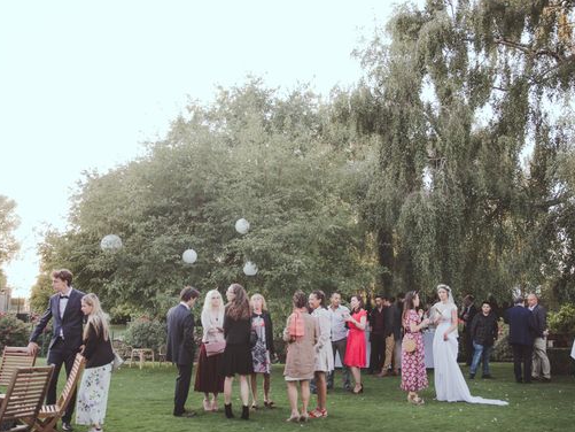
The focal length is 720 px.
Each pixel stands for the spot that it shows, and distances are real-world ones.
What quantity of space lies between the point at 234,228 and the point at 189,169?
1974 millimetres

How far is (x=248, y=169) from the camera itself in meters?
19.5

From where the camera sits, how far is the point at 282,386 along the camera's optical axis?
14.9m

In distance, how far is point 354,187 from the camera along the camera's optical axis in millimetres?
20751

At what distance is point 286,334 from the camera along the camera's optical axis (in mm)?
10056

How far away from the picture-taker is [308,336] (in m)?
10.1

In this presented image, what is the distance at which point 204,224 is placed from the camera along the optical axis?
18946 mm

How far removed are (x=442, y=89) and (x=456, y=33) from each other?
4.47ft

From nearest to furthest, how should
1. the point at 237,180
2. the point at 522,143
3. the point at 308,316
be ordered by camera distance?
the point at 308,316 → the point at 522,143 → the point at 237,180

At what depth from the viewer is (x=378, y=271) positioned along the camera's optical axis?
19.9 meters

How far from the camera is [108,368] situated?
8779mm

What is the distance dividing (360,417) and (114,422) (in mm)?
3461

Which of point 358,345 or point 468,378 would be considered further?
point 468,378

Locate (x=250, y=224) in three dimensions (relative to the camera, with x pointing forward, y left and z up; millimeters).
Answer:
(18939, 968, -226)

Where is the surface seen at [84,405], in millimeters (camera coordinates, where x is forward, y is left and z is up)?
(8583, 2401, -2231)

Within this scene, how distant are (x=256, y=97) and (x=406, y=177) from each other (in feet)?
59.4

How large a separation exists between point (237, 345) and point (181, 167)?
9.99 metres

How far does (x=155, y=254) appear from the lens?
18.6m

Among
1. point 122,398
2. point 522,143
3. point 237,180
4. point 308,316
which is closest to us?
point 308,316

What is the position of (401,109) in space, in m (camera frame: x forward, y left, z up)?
(18.03, -2.88, 2.69)

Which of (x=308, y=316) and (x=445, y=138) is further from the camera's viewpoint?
(x=445, y=138)

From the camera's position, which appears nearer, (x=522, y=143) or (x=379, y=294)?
(x=522, y=143)

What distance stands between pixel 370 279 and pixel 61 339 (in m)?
11.7
